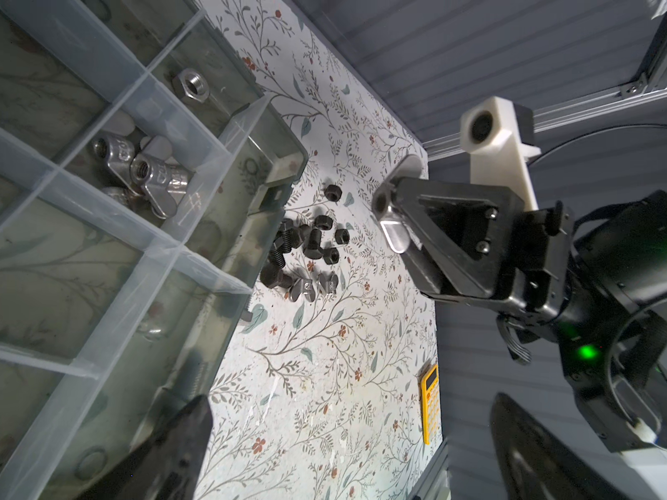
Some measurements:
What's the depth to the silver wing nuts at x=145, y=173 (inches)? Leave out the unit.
8
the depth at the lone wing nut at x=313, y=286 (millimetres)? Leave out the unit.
347
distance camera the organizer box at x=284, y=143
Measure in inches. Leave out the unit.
11
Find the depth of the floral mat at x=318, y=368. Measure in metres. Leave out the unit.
0.35
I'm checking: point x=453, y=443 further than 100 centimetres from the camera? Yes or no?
No
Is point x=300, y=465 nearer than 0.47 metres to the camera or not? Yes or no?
Yes
